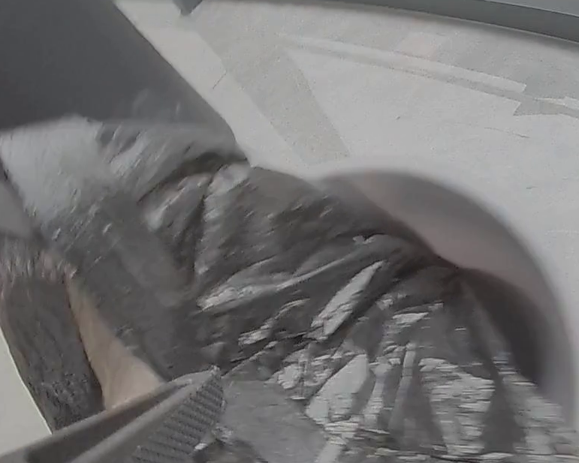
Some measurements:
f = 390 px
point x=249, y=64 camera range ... 28.5 inches
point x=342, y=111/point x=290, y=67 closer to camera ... point x=342, y=111
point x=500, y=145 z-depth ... 15.9 inches
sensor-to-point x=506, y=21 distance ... 17.7 inches
